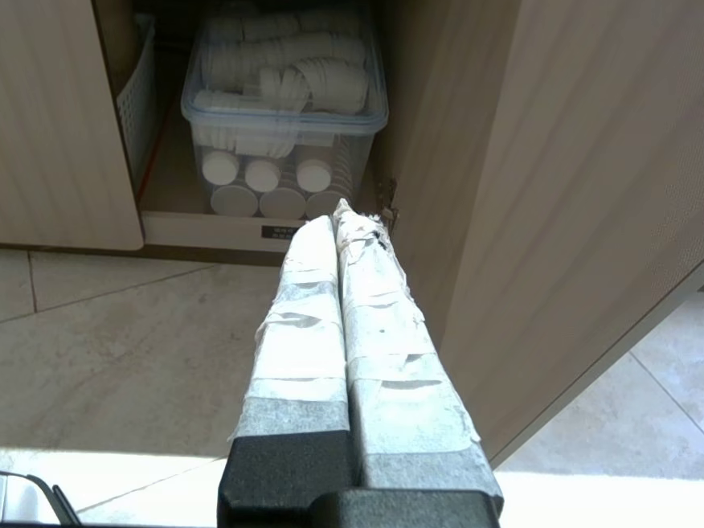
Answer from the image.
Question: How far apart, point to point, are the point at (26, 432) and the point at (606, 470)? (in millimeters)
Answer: approximately 839 mm

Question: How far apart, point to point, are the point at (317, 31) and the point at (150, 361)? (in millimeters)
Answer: approximately 637 mm

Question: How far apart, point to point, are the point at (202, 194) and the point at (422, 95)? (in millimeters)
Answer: approximately 415 mm

